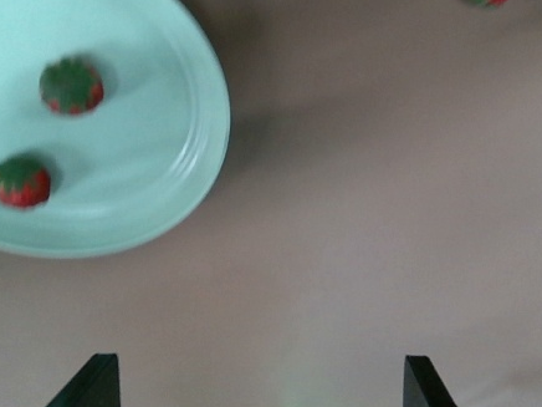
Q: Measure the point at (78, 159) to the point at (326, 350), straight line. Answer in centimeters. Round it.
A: 31
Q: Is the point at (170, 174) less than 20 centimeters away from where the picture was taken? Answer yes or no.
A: No.
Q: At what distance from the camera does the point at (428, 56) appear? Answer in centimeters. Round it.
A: 30
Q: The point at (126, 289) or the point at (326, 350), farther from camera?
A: point at (326, 350)
